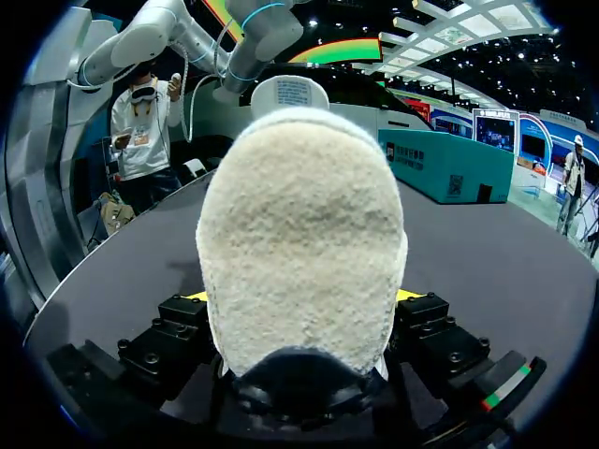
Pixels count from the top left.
Can you tell how far the surface at x=255, y=376 is from the camera, in cm? Roughly is fine. Don't use digits. Answer: Five centimetres.
Depth of the surface at x=443, y=218 from the viewer, in cm? Roughly is fine. Don't use digits. Answer: Twenty-seven centimetres.
The surface at x=319, y=80 and the surface at x=282, y=107: distance, in cm? Roughly is fine. Don't use digits. Answer: Two hundred sixty-five centimetres.
the surface at x=282, y=107 further than 30 centimetres from cam Answer: No.
Camera distance of the surface at x=319, y=80, in cm? Roughly is fine. Don't use digits. Answer: Two hundred seventeen centimetres.
